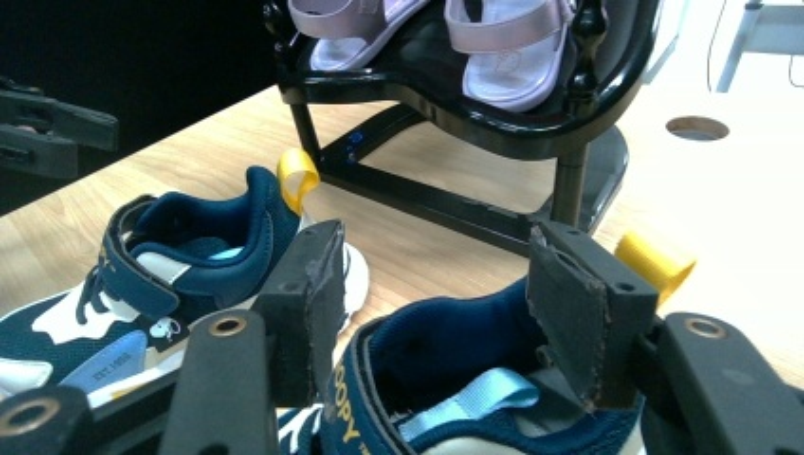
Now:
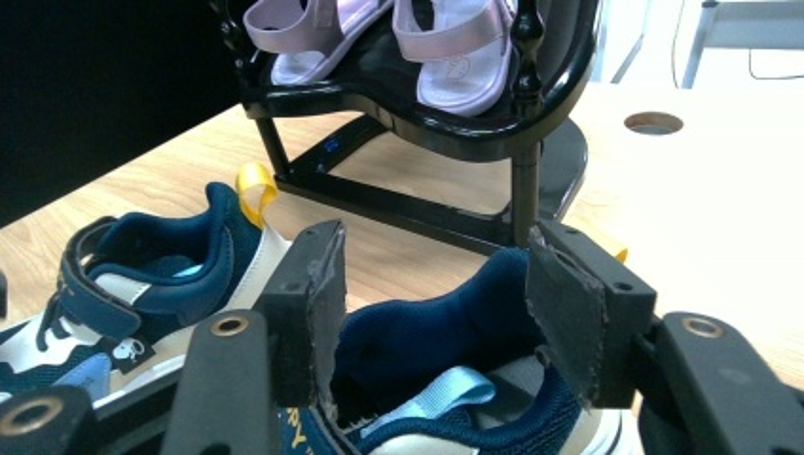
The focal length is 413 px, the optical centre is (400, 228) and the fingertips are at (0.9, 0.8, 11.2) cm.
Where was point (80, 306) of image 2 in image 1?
[121, 282]
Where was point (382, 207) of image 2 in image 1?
[414, 200]
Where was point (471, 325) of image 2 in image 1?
[517, 326]
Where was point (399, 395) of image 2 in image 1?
[437, 393]
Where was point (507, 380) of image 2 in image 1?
[545, 384]
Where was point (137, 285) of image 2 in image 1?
[177, 266]
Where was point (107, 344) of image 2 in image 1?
[144, 321]
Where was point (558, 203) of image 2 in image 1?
[594, 206]
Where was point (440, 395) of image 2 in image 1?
[481, 396]
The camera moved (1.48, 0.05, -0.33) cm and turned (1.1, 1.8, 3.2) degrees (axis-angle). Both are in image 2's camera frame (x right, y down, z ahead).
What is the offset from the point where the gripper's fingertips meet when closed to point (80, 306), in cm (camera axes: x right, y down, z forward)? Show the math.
Match in image 1: (121, 282)
Lens distortion: small
Without the rotation = (121, 282) rotated by (-1.1, -1.8, -3.2) degrees = (105, 308)
Parallax in x = 105 − 80 = 25 px
Pixels from centre = 105 − 400 = -295 px
Depth = (focal length × move right − pixels from centre × move ahead) ÷ parallax = (413 × 1.48 − (-295) × (-0.33)) ÷ 25 = (611.24 − 97.35) ÷ 25 = 513.89 ÷ 25 = 20.6 cm
Right of the camera = (x − centre x) × depth ÷ focal length = (80 − 400) × 20.6 ÷ 413 = -16.0 cm
Down from the camera = (y − centre y) × depth ÷ focal length = (306 − 228) × 20.6 ÷ 413 = 3.9 cm
From the fingertips = (right, down, depth) − fingertips = (-16.0, 3.9, 20.6) − (0.9, 0.8, 11.2) = (-16.9, 3.1, 9.4) cm
Would the fingertips close on that exact spot? no
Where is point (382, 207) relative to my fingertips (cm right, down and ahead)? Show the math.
Match in image 1: (414, 200)
Lens distortion: small
Without the rotation = (414, 200) rotated by (-1.1, -1.8, -3.2) degrees = (400, 208)
Parallax in x = 400 − 382 = 18 px
Pixels from centre = 400 − 400 = 0 px
Depth = (focal length × move right − pixels from centre × move ahead) ÷ parallax = (413 × 1.48 − 0 × (-0.33)) ÷ 18 = (611.24 − 0) ÷ 18 = 611.24 ÷ 18 = 34.0 cm
Right of the camera = (x − centre x) × depth ÷ focal length = (382 − 400) × 34.0 ÷ 413 = -1.5 cm
Down from the camera = (y − centre y) × depth ÷ focal length = (207 − 228) × 34.0 ÷ 413 = -1.7 cm
From the fingertips = (right, down, depth) − fingertips = (-1.5, -1.7, 34.0) − (0.9, 0.8, 11.2) = (-2.4, -2.5, 22.8) cm
Would the fingertips close on that exact spot? no
